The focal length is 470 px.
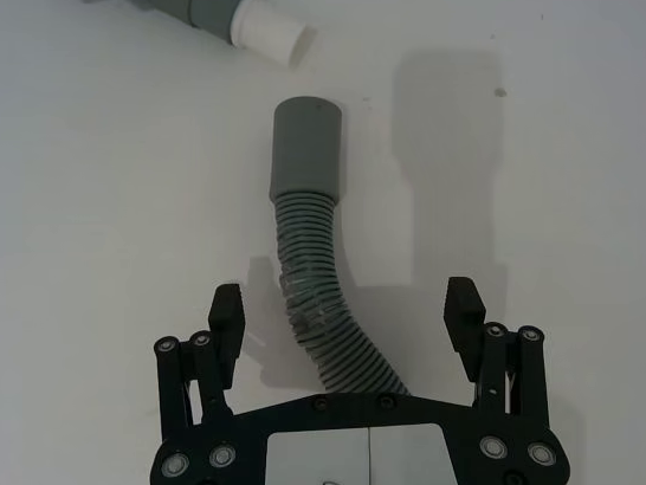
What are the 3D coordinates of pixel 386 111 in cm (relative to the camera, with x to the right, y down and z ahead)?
(2.9, -5.9, 21.0)

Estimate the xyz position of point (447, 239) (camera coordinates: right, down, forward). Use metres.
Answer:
(0.053, -0.001, 0.195)

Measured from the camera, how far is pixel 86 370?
192mm

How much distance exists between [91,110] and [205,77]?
0.06m

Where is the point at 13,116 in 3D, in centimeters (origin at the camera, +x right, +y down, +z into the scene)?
(-14.4, -5.9, 21.7)

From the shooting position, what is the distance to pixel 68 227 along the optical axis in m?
0.20

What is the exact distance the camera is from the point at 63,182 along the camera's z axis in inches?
8.22

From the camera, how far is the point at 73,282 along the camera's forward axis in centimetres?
19.9

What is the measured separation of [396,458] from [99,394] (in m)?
0.14

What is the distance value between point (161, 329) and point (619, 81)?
22.8 cm

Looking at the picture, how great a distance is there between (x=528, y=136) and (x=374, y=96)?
7.0cm

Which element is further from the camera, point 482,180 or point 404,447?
point 482,180

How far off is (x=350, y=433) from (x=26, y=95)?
0.706 ft

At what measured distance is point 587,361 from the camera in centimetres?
18.3

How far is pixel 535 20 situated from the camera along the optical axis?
0.22 m

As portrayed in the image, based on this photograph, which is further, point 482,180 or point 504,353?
point 482,180

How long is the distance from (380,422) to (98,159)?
0.17 m

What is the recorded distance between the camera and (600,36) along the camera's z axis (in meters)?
0.21

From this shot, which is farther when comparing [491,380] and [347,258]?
[347,258]

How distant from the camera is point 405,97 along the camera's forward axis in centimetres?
21.1

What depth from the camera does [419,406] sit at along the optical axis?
0.12 m
